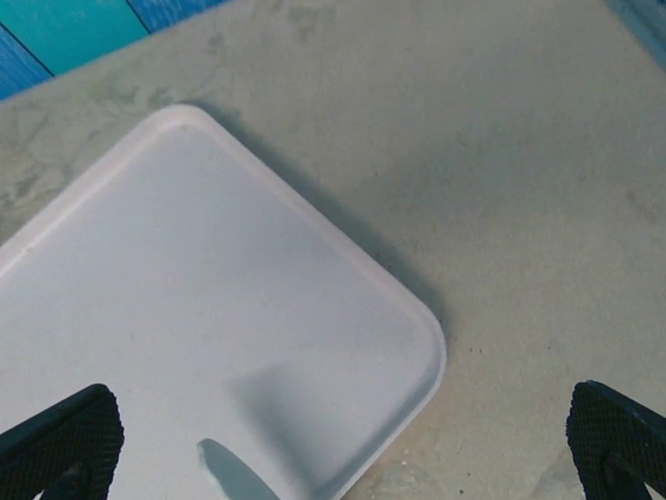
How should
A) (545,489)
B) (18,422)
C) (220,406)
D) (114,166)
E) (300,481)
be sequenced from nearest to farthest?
(545,489) < (300,481) < (220,406) < (18,422) < (114,166)

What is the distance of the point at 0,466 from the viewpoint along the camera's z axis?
6.5cm

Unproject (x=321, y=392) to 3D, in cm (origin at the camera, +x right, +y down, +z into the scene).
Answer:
(-0.6, 7.6, 24.7)

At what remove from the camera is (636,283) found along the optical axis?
0.234 m

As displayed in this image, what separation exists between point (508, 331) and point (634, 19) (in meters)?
0.231

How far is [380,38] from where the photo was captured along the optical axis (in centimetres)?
33.0

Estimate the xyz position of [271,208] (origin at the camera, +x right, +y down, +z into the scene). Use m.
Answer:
(-0.039, -0.026, 0.295)

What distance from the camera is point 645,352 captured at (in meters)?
0.223

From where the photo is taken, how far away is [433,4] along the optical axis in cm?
33.1

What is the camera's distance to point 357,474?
222 millimetres

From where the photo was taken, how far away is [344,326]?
0.258 metres

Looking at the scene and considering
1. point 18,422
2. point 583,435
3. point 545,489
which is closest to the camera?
point 583,435

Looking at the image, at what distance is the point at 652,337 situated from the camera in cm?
22.4

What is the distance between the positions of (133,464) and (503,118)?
0.968 ft

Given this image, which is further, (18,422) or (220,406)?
(18,422)

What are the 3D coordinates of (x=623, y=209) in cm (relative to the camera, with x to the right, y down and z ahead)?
(15.8, -2.2, 25.0)

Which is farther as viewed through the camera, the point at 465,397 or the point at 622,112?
the point at 622,112

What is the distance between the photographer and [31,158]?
362 mm

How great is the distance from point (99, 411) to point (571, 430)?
3.72 inches

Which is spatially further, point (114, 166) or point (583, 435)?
point (114, 166)

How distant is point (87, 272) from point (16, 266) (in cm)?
6.0

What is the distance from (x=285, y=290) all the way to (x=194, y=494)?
118mm
